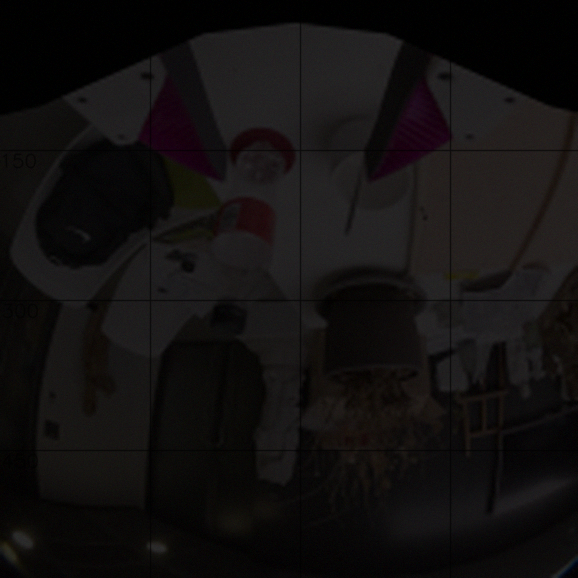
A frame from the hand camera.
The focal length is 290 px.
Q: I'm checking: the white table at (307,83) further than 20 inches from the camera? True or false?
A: false
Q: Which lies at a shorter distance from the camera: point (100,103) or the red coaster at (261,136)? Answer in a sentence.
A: Comparing point (100,103) and the red coaster at (261,136), the smaller distance from the camera belongs to point (100,103).
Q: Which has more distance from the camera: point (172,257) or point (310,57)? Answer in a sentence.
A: Comparing how far point (310,57) and point (172,257) are from the camera, the farther is point (172,257).
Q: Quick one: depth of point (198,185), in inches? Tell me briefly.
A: The z-distance from the camera to point (198,185) is 30.1 inches.
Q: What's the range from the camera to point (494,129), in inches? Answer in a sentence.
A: Relative to the camera, point (494,129) sits at a depth of 10.0 inches.
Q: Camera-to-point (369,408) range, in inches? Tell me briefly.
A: Point (369,408) sits 21.7 inches from the camera.
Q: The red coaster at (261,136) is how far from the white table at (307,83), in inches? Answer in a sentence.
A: The real-world distance between the white table at (307,83) and the red coaster at (261,136) is approximately 3.7 inches.
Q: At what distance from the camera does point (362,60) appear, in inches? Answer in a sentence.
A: In this image, the depth of point (362,60) is roughly 8.8 inches.
